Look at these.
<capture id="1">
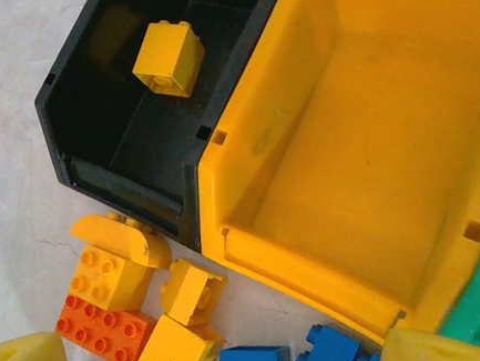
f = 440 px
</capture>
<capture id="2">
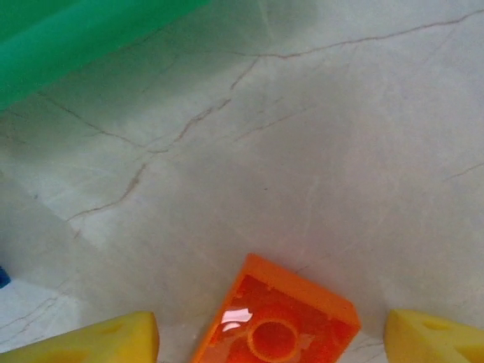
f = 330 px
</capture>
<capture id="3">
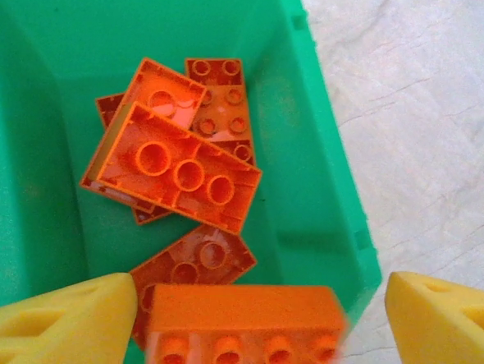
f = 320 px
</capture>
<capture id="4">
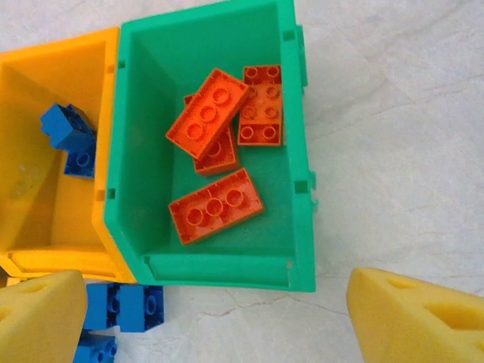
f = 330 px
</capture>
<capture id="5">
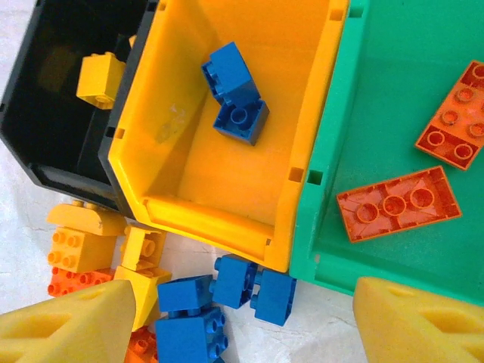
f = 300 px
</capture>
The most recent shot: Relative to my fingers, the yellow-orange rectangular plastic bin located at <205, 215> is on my left.
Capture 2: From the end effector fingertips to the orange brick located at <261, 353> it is 1.0 cm.
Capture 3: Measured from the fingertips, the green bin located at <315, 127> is 6.4 cm away.
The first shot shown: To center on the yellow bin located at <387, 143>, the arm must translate right.
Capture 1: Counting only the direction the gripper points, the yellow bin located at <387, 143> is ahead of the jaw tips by 17.2 cm.
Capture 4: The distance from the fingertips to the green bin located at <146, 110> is 17.2 cm.
